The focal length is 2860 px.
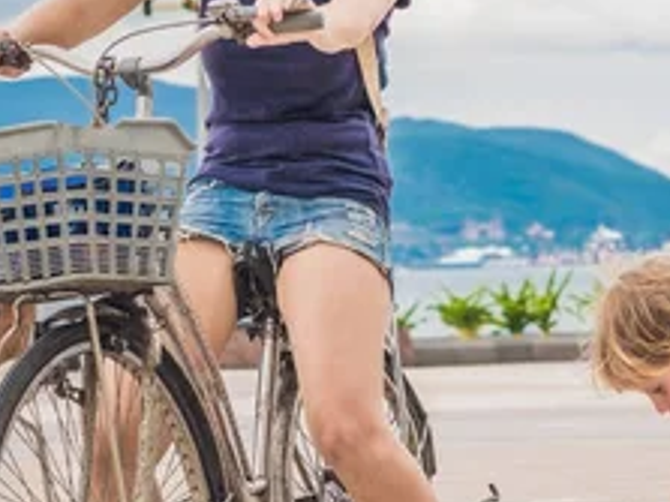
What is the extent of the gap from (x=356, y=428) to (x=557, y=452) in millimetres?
9647

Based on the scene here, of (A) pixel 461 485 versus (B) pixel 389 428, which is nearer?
(B) pixel 389 428

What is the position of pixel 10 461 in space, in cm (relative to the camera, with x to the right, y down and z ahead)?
(-54, 35, 486)

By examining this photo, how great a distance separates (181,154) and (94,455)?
1.93 feet

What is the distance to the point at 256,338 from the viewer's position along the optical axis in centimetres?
548

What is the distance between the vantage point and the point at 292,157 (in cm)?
535

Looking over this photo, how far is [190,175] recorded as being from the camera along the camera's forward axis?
17.4 feet

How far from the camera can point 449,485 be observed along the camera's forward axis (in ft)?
41.9

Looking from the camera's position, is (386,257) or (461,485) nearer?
(386,257)

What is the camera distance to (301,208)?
5.33 m

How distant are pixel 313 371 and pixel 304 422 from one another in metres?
0.30

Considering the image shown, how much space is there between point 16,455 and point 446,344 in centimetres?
2378

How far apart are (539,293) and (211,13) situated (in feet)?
85.7

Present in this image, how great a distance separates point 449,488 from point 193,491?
7.50m

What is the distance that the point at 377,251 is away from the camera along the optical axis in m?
5.36

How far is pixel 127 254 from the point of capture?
4748 mm

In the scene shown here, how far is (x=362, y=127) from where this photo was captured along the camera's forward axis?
17.7 feet

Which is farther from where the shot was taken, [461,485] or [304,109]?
[461,485]

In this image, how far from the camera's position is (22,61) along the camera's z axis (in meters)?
5.15

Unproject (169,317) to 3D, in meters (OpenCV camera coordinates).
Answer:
(-0.29, 0.12, 5.07)

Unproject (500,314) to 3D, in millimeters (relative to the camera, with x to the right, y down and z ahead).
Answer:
(1765, 675, 30543)
